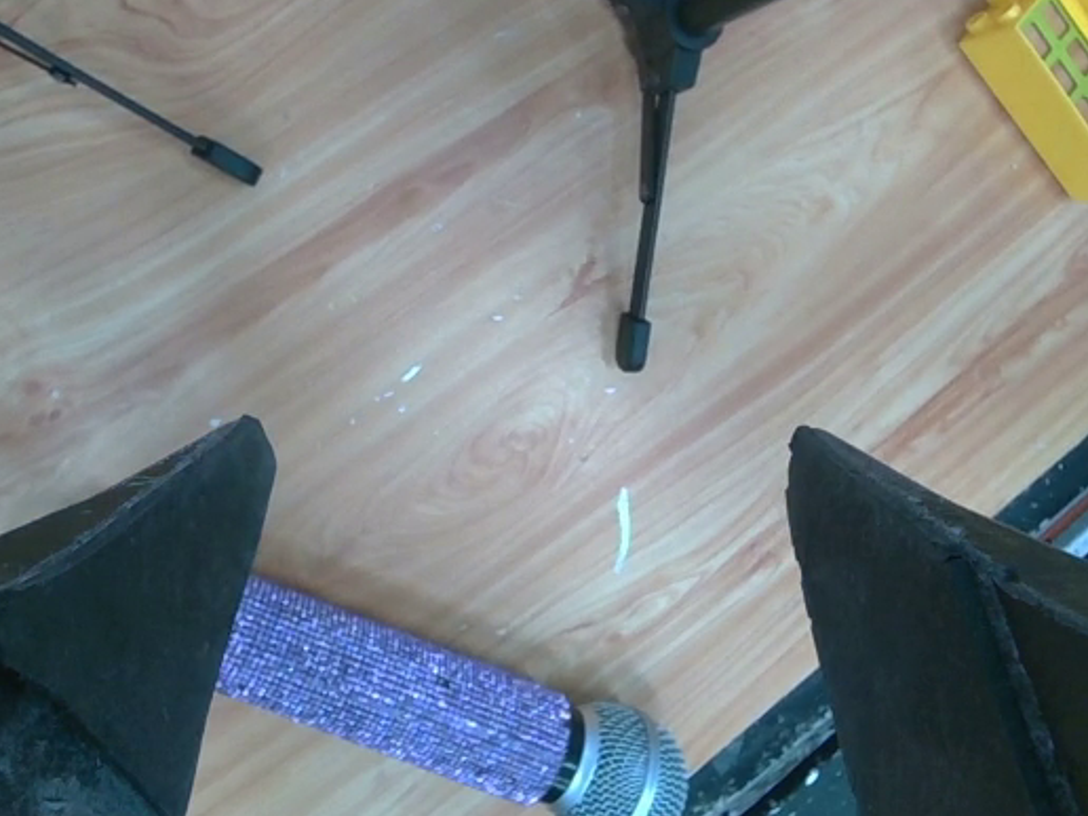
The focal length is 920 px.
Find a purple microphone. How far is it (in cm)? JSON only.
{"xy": [332, 669], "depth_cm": 29.8}
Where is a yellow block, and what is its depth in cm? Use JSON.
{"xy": [1076, 51], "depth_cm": 40.9}
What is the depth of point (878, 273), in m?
0.391
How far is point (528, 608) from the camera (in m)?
0.357
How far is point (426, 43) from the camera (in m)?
0.327
